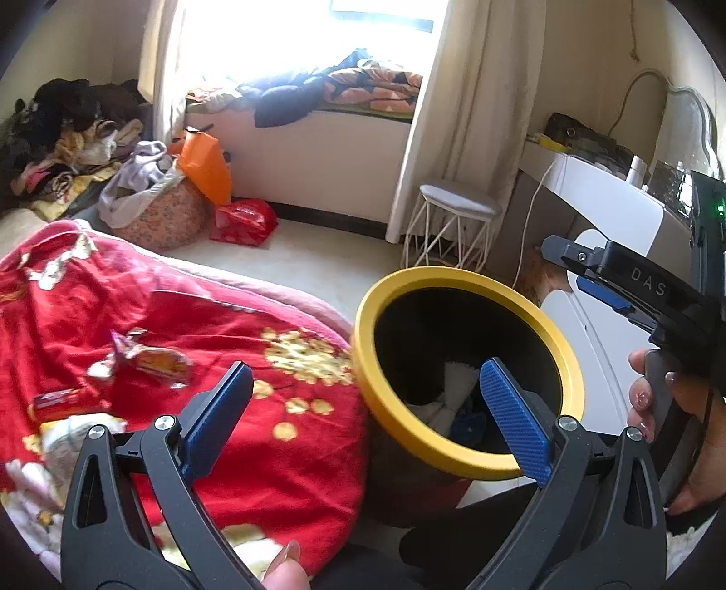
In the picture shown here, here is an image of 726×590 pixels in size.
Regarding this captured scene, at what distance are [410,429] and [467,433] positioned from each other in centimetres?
25.5

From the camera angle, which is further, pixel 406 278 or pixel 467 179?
pixel 467 179

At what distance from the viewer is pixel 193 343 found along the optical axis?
236mm

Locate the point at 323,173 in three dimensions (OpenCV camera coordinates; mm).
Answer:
(-205, -604, 1366)

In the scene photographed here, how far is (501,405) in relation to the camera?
0.290 ft

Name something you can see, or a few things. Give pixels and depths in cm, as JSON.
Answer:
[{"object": "red blanket", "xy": [282, 459], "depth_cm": 16.4}, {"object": "snack wrapper", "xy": [150, 359], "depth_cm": 18.2}]

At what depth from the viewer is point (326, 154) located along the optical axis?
1297 mm

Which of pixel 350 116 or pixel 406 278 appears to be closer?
pixel 406 278

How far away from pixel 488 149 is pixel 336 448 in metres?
1.26

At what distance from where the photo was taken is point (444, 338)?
39.6 centimetres

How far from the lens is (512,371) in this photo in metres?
0.34

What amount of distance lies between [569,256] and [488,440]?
314 mm

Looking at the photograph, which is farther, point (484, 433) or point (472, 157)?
point (472, 157)

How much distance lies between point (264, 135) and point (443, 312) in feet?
4.58

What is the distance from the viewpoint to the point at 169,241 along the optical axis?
1.14 m

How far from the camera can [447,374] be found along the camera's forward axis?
410mm

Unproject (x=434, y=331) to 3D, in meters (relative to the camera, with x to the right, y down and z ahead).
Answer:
(0.102, 0.061, 0.387)

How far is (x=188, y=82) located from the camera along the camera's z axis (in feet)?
3.78
